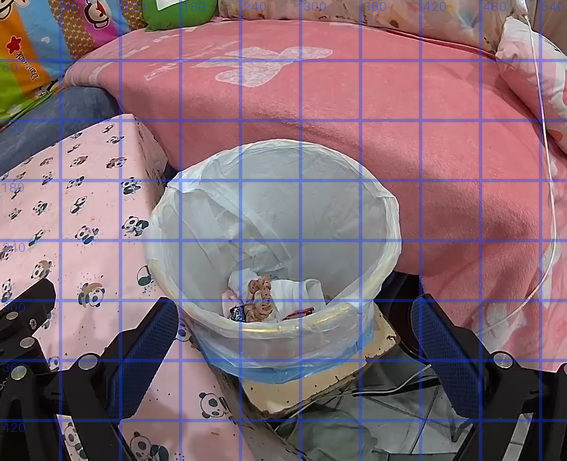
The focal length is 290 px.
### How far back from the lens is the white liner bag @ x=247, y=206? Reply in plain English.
The range from the camera to the white liner bag @ x=247, y=206 is 392 mm.

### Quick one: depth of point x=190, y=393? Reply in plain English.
In camera coordinates, point x=190, y=393 has a depth of 177 mm.

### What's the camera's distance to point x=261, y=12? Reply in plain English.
Seen from the camera, point x=261, y=12 lies at a depth of 945 mm.

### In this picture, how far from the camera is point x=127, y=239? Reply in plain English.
The distance between the lens and point x=127, y=239 is 275 mm.

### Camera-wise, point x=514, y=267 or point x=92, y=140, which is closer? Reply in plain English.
Comparing point x=514, y=267 with point x=92, y=140, the nearer to the camera is point x=514, y=267.

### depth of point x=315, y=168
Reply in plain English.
The z-distance from the camera to point x=315, y=168 is 356 mm.

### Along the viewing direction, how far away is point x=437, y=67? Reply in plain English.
The estimated depth of point x=437, y=67 from the camera is 481 mm.

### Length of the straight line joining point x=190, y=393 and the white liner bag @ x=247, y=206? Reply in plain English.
The actual distance between point x=190, y=393 and the white liner bag @ x=247, y=206 is close to 262 mm.

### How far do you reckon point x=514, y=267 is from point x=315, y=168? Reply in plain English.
The Euclidean distance from point x=514, y=267 to point x=315, y=168 measures 282 mm.

